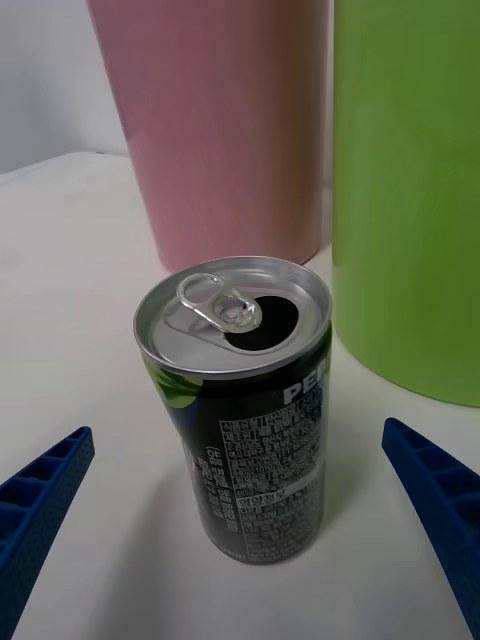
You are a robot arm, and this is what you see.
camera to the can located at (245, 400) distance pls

From where the picture was taken, the can located at (245, 400) is about 8.9 centimetres away.

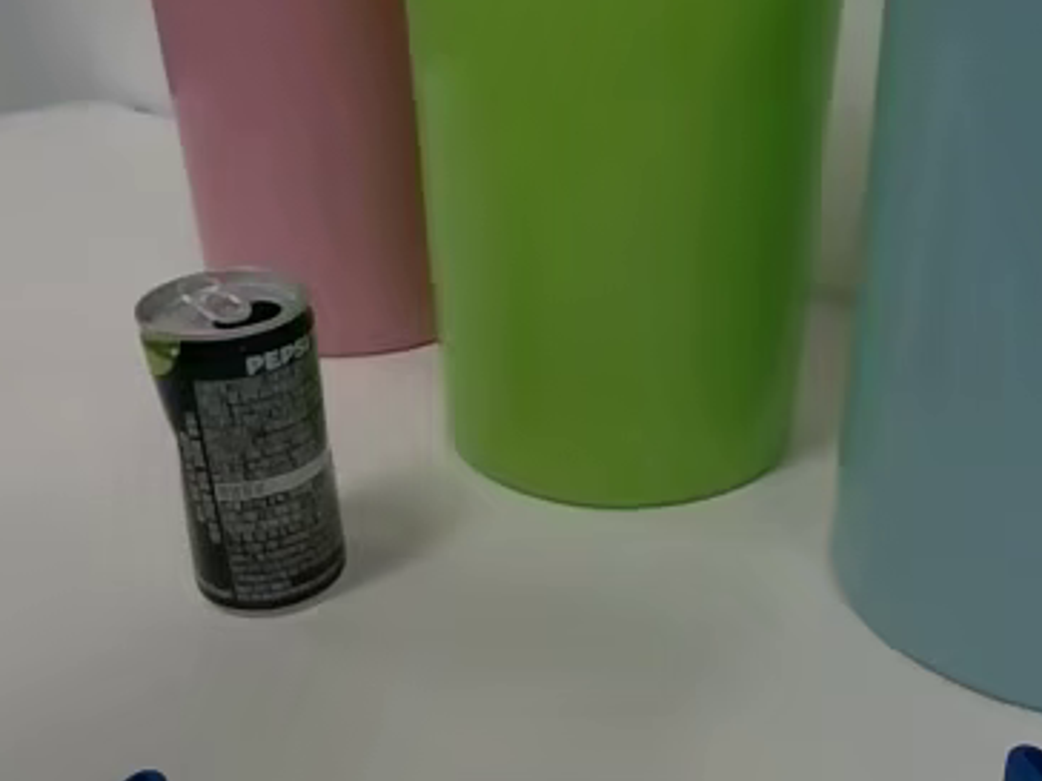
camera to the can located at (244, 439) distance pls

From where the picture was taken, the can located at (244, 439) is about 34.1 centimetres away.

